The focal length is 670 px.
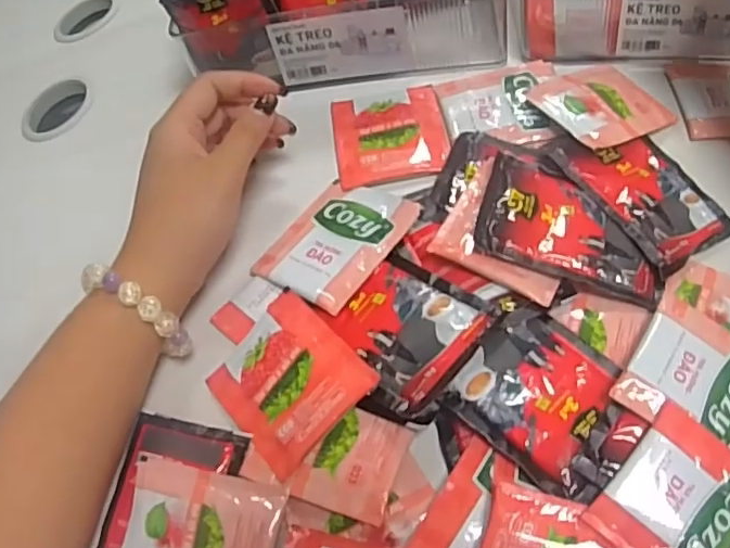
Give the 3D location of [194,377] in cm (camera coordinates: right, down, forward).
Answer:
(-8.8, 5.3, 33.4)

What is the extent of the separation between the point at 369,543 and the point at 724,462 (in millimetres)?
158

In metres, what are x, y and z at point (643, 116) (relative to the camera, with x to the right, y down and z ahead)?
(0.162, -0.093, 0.358)

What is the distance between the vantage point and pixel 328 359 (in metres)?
0.303

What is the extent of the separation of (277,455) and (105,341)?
98 millimetres

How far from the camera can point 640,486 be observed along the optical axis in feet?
0.816

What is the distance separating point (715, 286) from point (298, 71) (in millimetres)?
279

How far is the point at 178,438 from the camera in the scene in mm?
310

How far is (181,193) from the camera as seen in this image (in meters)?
0.317

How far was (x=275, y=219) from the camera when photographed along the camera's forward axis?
1.232 ft

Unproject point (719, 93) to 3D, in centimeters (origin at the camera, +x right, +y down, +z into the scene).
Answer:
(22.1, -11.5, 36.3)

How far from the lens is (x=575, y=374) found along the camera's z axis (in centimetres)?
28.7

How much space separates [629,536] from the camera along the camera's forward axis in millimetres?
242

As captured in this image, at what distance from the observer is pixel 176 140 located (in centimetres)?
32.3

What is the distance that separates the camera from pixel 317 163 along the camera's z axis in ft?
1.287
